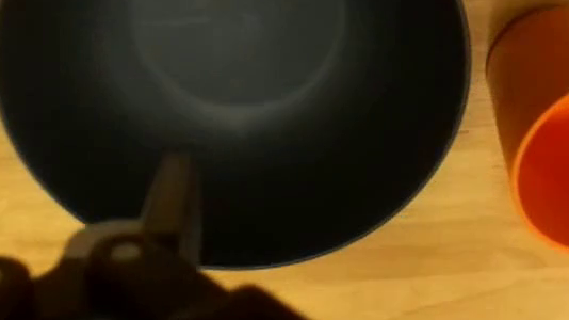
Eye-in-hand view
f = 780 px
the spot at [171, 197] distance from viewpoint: 134 mm
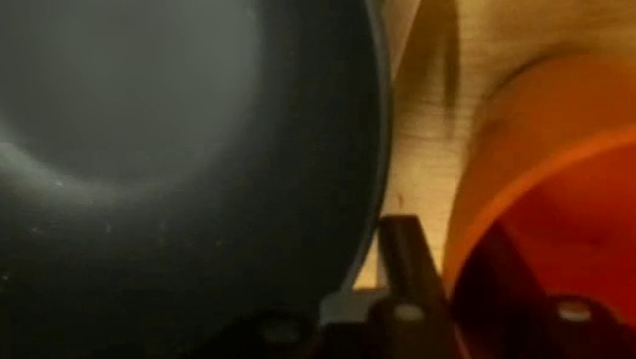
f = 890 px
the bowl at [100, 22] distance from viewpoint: 243 mm
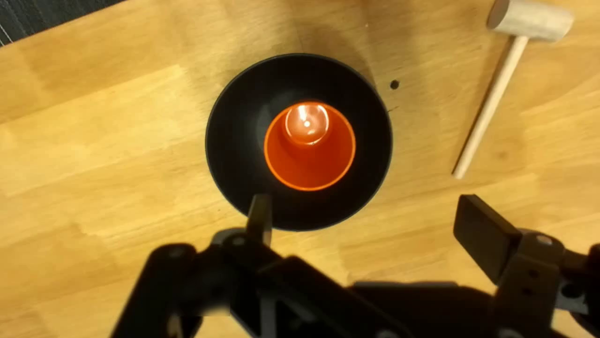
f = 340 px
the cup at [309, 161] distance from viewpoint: 371 mm
